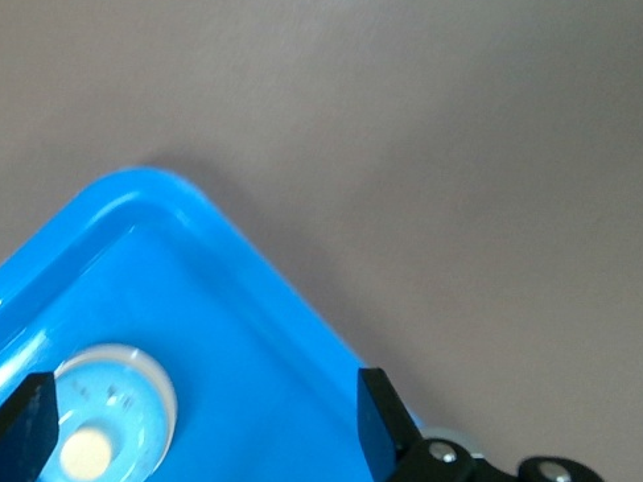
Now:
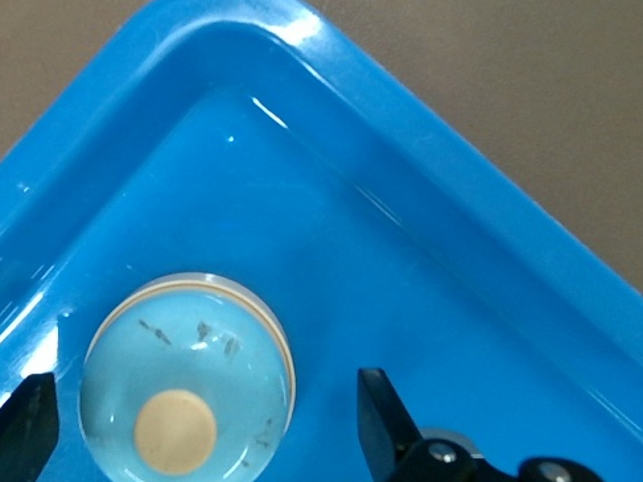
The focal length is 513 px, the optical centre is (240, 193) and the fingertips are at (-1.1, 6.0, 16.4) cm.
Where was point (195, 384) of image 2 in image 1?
[101, 426]
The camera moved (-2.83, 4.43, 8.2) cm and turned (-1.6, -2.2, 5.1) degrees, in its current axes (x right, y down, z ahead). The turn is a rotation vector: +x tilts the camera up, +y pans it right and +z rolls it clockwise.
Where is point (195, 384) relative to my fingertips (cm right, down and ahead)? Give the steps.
In image 1: (101, 426)
Lens distortion: small
Without the rotation = (101, 426) rotated by (1.6, 2.2, -5.1) degrees = (144, 417)
Disparity in x = 144 - 195 = -51 px
Pixels from centre = 144 - 240 = -96 px
Depth = (focal length * move right - pixels from centre * move ahead) / disparity = (513 * (-2.83) - (-96) * 8.2) / (-51) = (-1451.79 - (-787.2)) / (-51) = -664.59 / (-51) = 13.0 cm
Right of the camera = (x - centre x) * depth / focal length = (195 - 240) * 13.0 / 513 = -1.1 cm
Down from the camera = (y - centre y) * depth / focal length = (384 - 193) * 13.0 / 513 = 4.8 cm
Offset = (right, down, depth) - fingertips = (-1.1, 4.8, 13.0) - (-1.1, 6.0, 16.4) = (0.0, -1.2, -3.4) cm
Between the fingers? maybe
